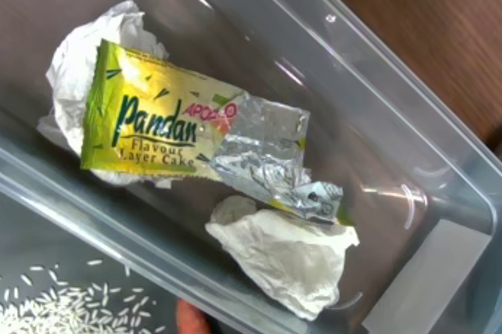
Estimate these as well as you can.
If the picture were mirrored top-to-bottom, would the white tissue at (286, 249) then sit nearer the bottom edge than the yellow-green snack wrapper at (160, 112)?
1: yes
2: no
2
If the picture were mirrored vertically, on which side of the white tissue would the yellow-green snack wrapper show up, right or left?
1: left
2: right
1
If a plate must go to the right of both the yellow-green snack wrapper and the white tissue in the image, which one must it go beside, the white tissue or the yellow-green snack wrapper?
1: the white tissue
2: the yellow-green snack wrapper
1
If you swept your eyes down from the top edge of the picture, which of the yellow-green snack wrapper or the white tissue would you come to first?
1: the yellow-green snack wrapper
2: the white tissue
1
